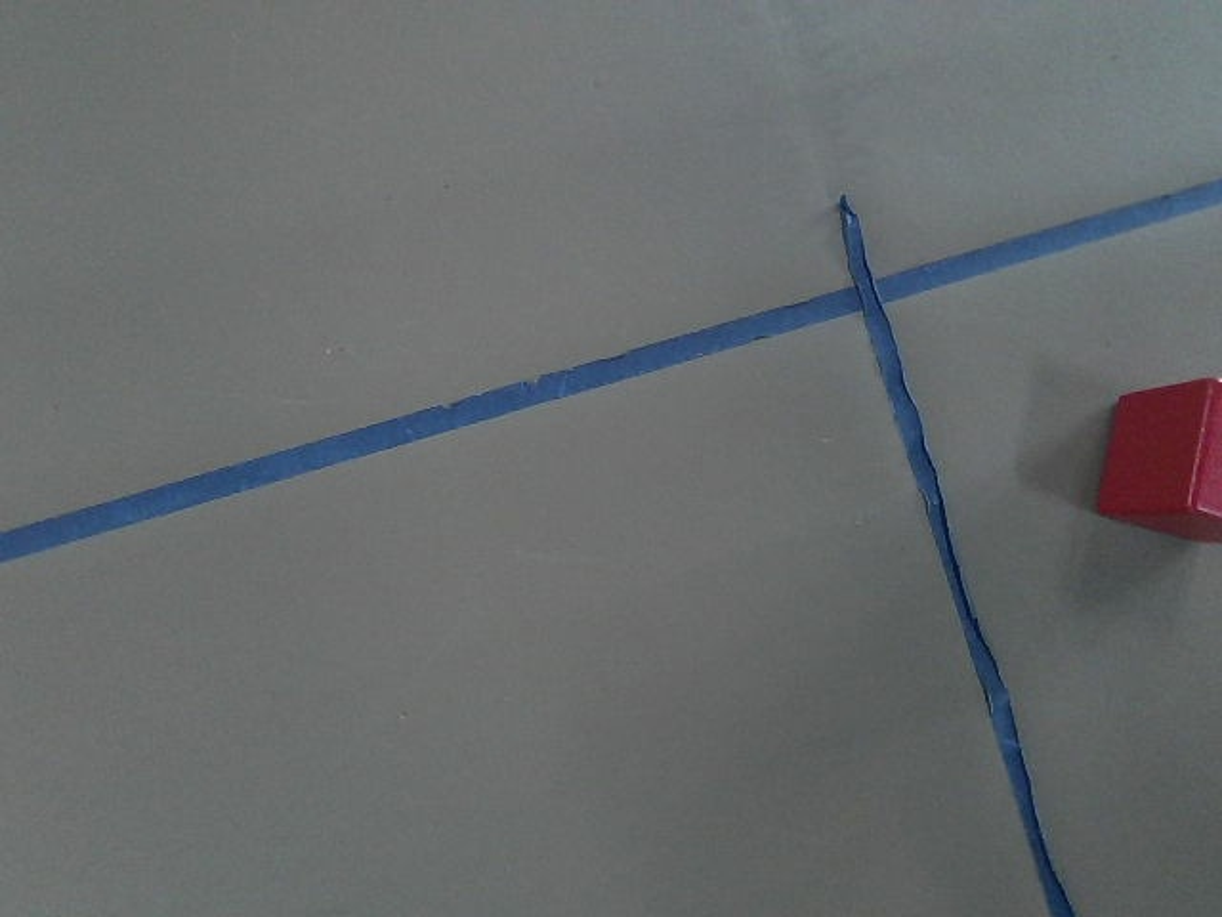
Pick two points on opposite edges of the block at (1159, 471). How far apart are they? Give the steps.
Actual size ≈ 5.3 cm
Opposite edges: (1159, 388), (1159, 530)
Size in the image = 530 − 388 = 142 px
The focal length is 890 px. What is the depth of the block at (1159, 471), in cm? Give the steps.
Distance = focal length × actual size / size in the image = 890 × 5.3 / 142 = 33.2 cm
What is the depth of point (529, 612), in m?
0.32
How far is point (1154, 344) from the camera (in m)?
0.36
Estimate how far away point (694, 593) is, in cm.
33.2
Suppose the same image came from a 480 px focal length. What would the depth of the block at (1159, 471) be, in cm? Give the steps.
Distance = focal length × actual size / size in the image = 480 × 5.3 / 142 = 17.9 cm
